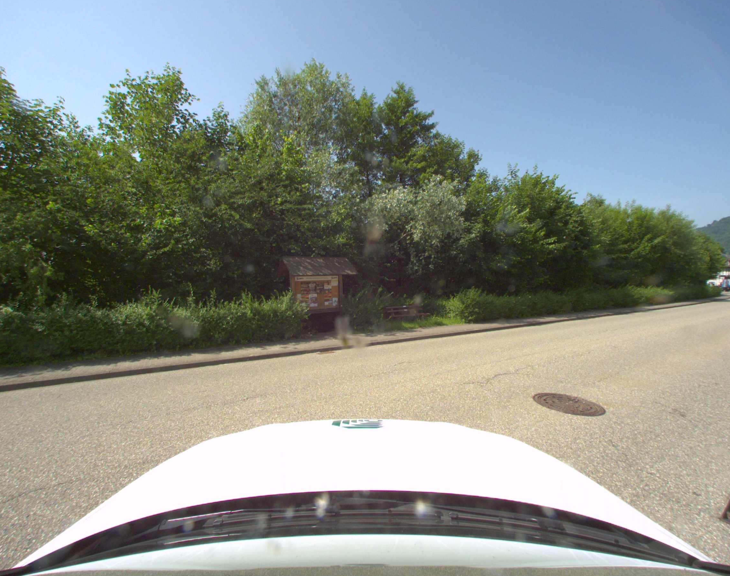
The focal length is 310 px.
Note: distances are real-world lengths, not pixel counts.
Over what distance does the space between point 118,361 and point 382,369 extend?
573 centimetres

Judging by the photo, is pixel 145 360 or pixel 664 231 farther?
pixel 664 231

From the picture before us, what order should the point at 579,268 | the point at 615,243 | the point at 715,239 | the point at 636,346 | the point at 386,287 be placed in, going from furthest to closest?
the point at 715,239, the point at 615,243, the point at 579,268, the point at 386,287, the point at 636,346

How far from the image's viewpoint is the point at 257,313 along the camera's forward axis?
335 inches

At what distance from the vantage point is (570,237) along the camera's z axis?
2003cm

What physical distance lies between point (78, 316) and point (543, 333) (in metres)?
13.5

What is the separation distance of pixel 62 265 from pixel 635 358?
44.9ft

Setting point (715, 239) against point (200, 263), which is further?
point (715, 239)

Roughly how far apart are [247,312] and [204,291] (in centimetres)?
214

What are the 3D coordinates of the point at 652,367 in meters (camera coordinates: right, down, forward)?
(5.62, 1.56, 6.29)

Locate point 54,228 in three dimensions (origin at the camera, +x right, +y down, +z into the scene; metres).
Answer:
(-7.21, -1.36, 6.97)

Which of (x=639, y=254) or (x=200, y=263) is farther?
(x=639, y=254)

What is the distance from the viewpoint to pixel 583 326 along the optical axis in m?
13.3

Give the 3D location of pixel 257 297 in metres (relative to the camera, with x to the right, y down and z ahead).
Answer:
(-3.31, 0.30, 9.32)

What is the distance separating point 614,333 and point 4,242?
17.1m

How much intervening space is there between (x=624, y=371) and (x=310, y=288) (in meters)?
8.50

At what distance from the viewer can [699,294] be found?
115 ft

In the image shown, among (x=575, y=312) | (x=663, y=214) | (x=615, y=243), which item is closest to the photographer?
(x=575, y=312)

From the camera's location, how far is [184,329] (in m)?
7.53

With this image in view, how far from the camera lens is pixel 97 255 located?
809 cm

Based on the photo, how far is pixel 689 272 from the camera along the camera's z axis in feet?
131

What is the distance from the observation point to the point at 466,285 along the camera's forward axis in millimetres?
17563

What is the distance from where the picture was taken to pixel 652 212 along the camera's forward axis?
31.3 m
